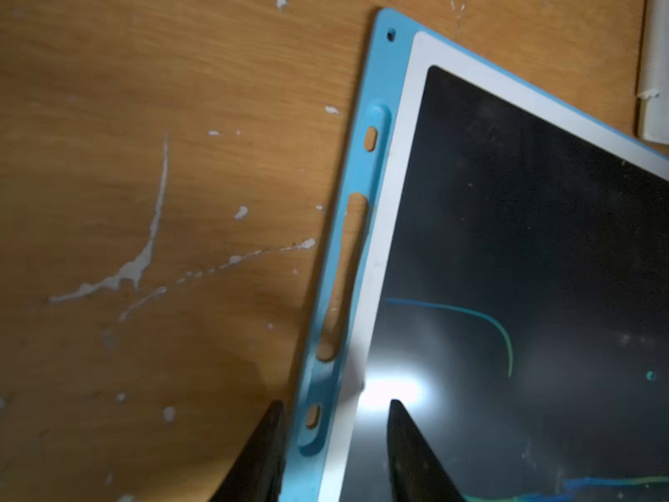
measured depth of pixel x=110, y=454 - 89 mm
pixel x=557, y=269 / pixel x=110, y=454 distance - 193 mm
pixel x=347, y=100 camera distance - 106 mm
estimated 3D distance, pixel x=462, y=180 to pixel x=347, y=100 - 56 mm
